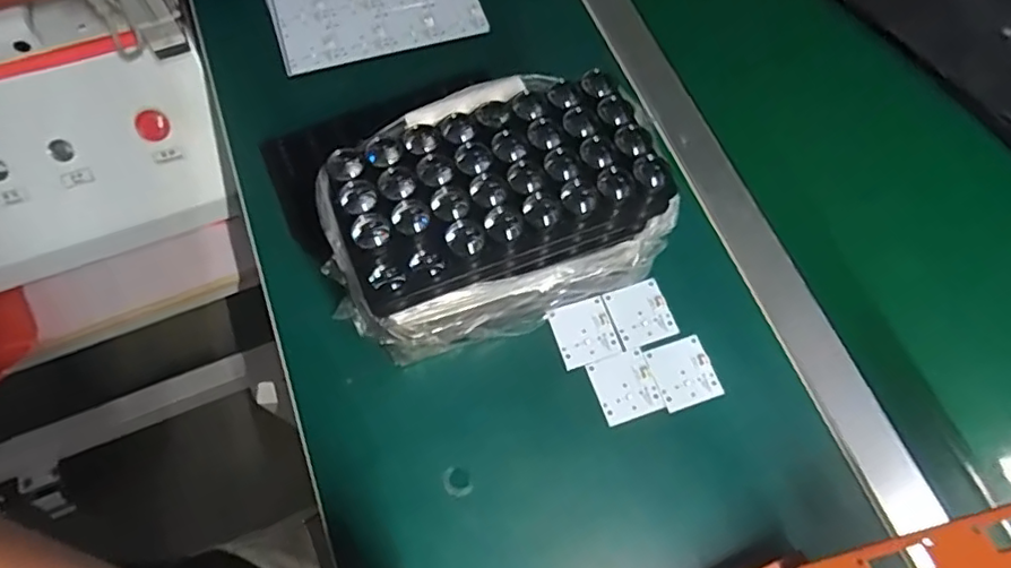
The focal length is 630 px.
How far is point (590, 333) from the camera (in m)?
0.470
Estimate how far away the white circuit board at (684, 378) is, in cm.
46.3
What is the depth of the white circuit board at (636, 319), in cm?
48.0
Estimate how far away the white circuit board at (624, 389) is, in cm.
45.8
